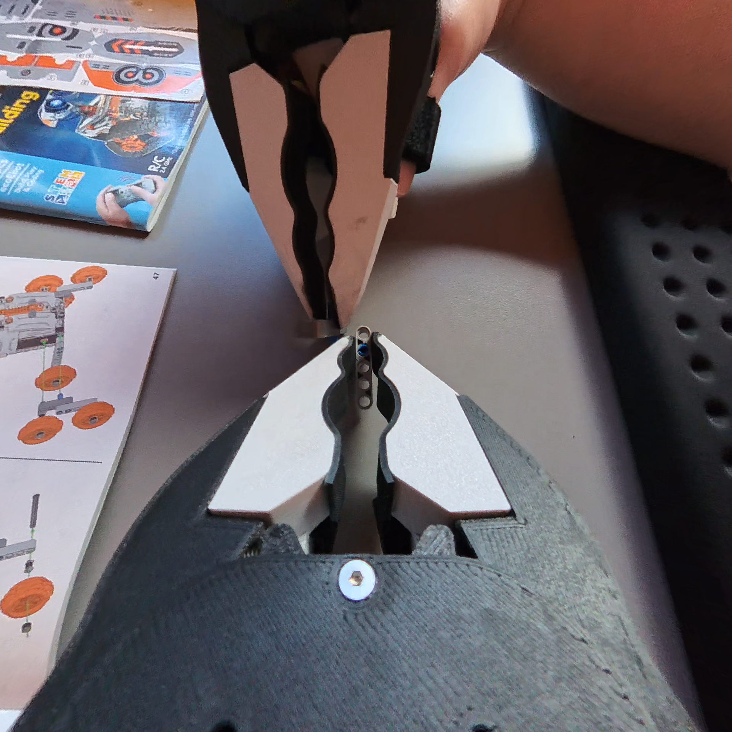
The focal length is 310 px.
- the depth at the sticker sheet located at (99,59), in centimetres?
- Its depth is about 21.3 centimeters.
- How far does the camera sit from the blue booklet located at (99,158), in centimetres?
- 18.4 centimeters, roughly.
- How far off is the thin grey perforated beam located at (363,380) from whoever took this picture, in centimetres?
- 14.6 centimeters, roughly.
